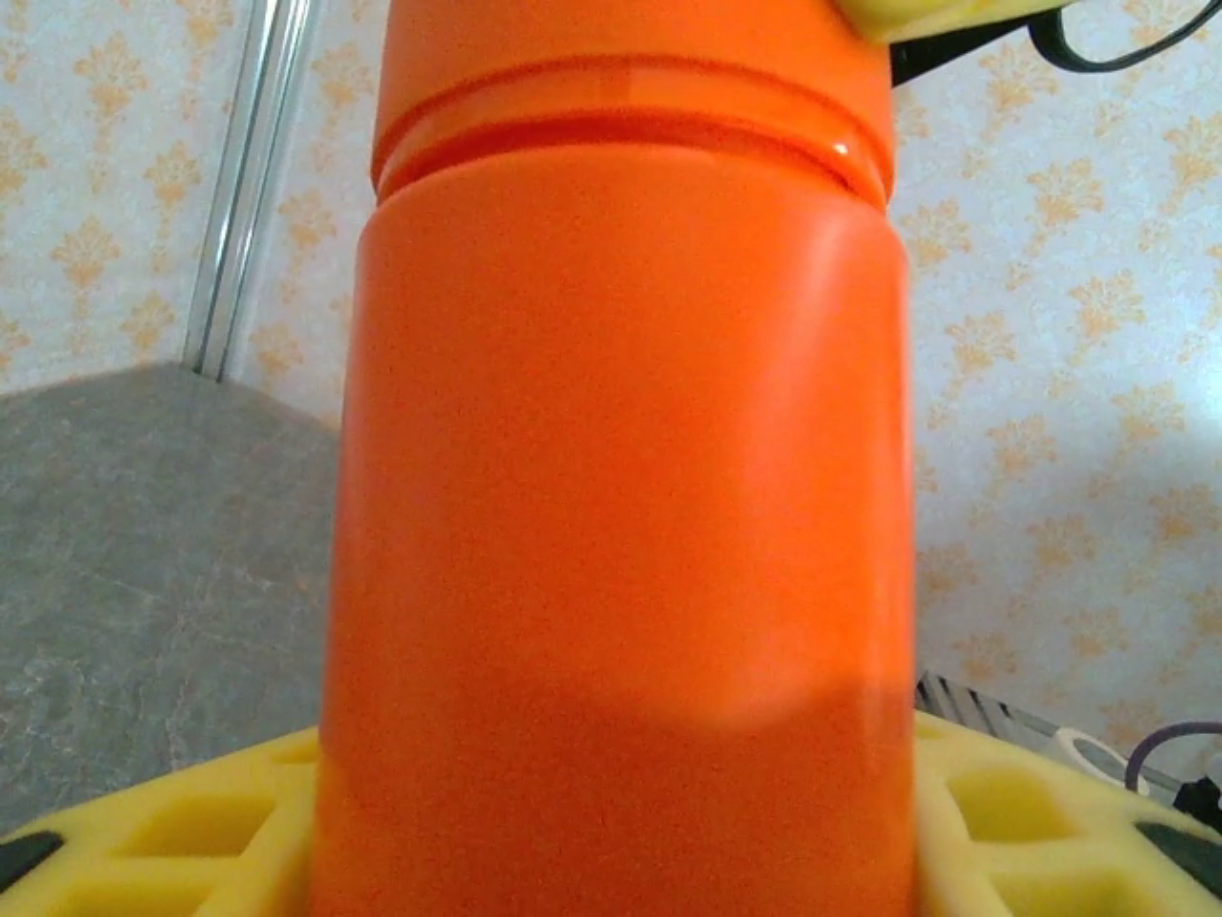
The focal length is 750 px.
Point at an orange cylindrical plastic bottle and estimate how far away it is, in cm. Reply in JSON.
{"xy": [621, 667], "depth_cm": 4.8}
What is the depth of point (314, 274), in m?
0.676
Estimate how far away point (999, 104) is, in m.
0.555
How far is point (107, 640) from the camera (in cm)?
36.0
